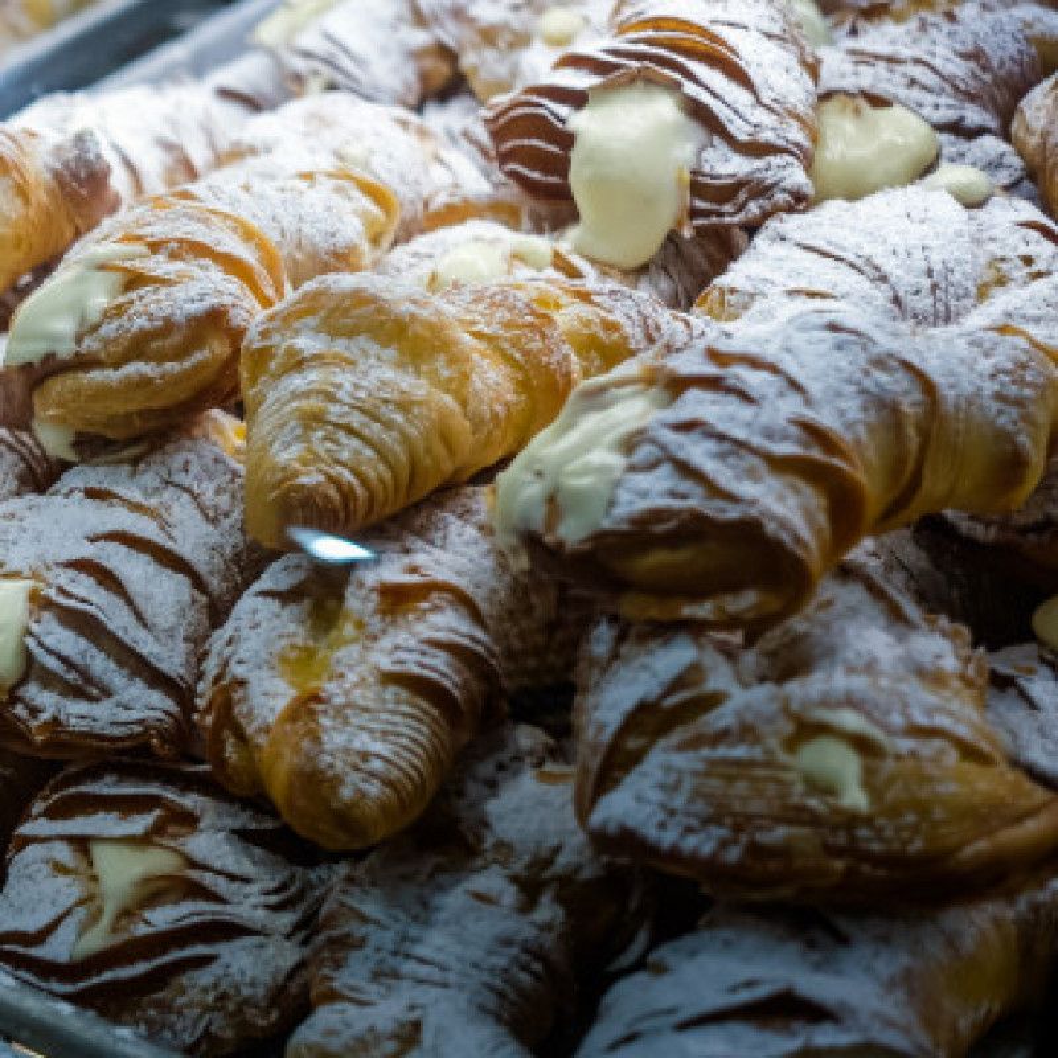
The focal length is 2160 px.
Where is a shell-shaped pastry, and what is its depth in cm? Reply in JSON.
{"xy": [417, 386], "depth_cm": 48.2}
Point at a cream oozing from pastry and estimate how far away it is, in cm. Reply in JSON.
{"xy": [631, 171], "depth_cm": 57.7}
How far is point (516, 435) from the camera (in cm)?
50.3
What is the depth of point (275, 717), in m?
0.459
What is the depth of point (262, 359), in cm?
49.5
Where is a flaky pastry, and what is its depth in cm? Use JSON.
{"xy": [376, 671], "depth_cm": 45.7}
